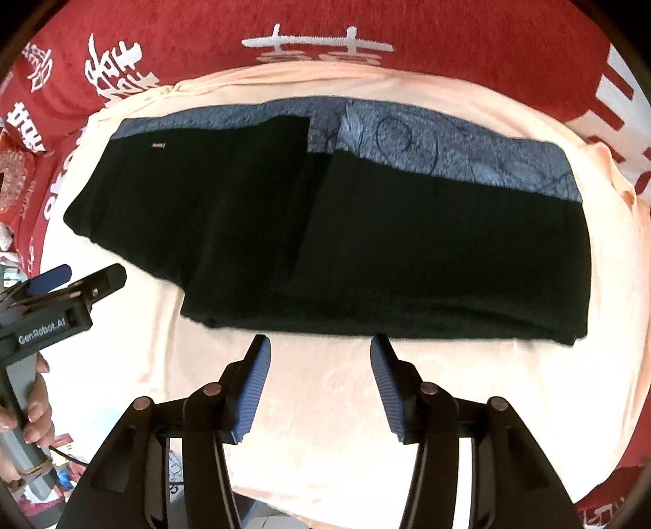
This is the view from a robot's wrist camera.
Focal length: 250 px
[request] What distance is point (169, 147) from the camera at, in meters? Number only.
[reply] 0.220
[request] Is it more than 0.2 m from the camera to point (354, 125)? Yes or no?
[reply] No
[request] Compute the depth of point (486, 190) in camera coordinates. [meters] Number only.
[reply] 0.131
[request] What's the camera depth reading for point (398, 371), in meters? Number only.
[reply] 0.086
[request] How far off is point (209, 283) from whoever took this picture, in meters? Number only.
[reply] 0.177
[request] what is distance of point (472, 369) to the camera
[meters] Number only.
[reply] 0.147
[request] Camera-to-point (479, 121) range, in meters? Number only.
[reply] 0.169
